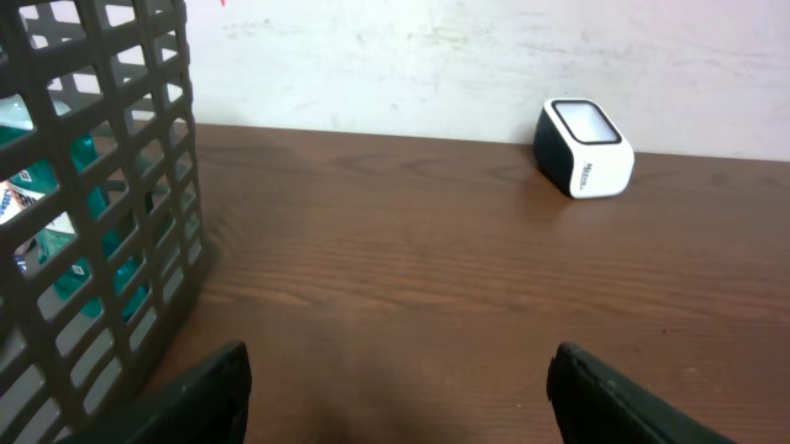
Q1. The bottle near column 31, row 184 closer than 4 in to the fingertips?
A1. nope

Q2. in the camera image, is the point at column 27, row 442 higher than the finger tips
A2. nope

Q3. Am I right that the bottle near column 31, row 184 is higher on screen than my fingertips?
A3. yep

